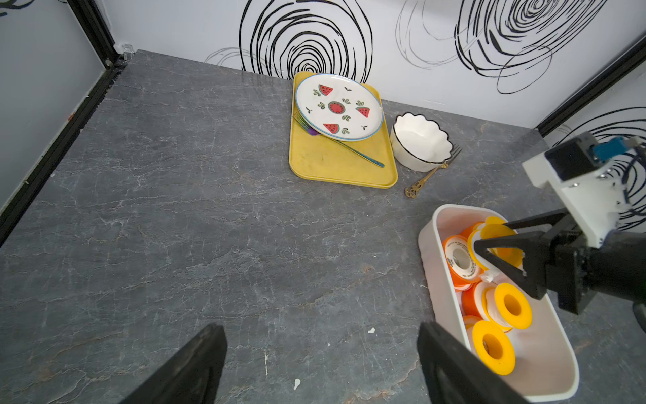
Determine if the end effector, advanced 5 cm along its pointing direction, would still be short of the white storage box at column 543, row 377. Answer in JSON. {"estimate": true}
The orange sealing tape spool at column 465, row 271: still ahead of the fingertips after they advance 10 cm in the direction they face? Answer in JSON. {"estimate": true}
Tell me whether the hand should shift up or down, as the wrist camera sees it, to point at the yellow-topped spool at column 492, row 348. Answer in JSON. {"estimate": "down"}
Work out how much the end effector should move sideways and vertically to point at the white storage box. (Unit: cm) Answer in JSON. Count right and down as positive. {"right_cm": 30, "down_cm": 24}
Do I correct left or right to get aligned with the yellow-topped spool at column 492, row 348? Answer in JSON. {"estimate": "right"}
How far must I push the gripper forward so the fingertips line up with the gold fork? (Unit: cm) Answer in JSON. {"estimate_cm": 36}
